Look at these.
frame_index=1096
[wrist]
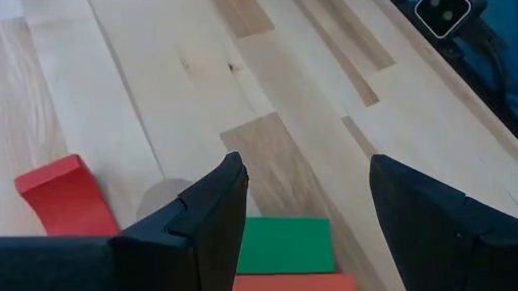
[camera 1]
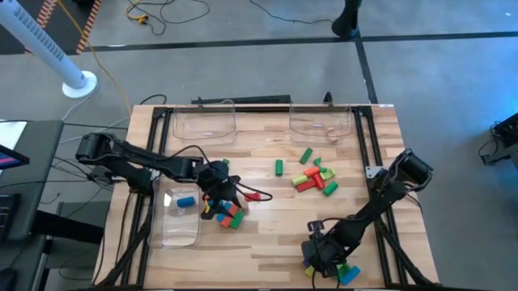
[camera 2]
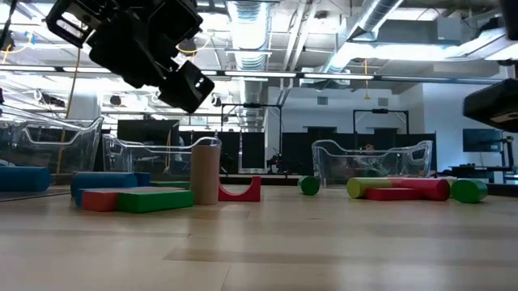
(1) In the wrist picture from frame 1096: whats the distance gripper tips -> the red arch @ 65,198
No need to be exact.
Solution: 14 centimeters.
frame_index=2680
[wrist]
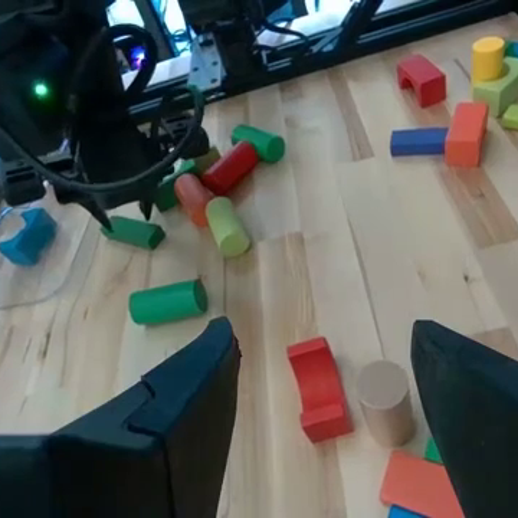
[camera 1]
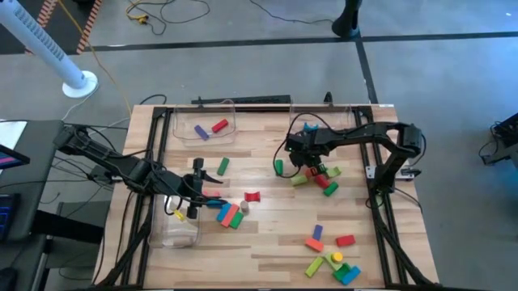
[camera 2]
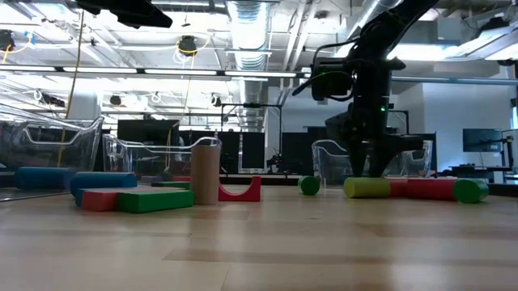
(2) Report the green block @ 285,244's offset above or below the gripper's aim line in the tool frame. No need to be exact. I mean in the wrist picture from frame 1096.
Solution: 8 centimeters down relative to the gripper axis.
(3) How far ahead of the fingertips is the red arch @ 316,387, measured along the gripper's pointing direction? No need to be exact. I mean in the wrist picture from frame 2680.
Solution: Around 18 centimeters to go.
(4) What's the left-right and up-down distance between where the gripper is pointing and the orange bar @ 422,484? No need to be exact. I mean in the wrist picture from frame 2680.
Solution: 7 centimeters to the right and 15 centimeters down, roughly.
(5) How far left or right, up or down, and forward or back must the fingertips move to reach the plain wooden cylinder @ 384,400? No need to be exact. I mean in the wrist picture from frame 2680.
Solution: It's 5 centimeters to the right, 10 centimeters down and 12 centimeters forward.
